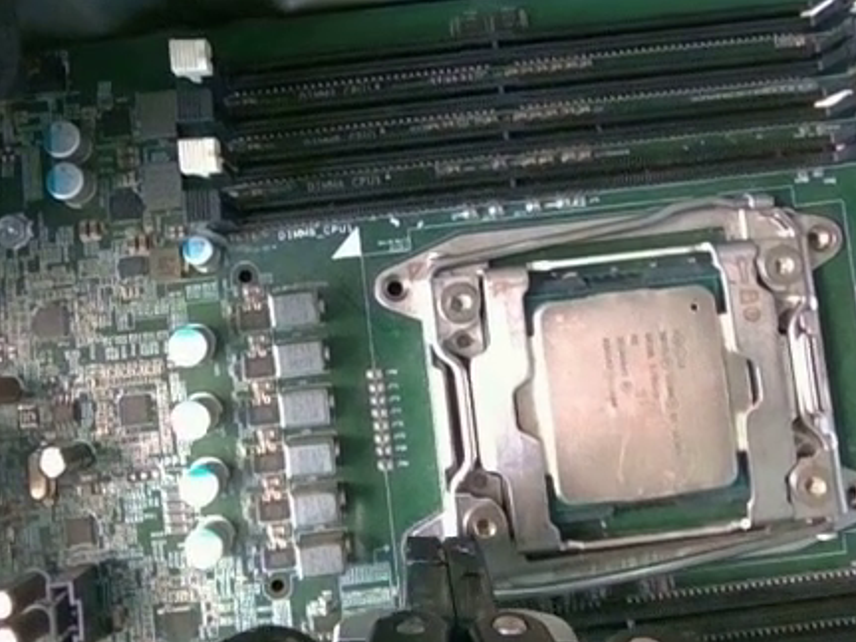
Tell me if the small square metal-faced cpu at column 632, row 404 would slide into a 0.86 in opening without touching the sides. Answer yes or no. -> no
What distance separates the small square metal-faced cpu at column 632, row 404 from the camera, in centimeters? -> 16.1 cm or so.
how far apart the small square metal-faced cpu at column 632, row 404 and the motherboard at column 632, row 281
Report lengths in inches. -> About 1.0 in.
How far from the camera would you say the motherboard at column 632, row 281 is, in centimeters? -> Maybe 16.7 cm.
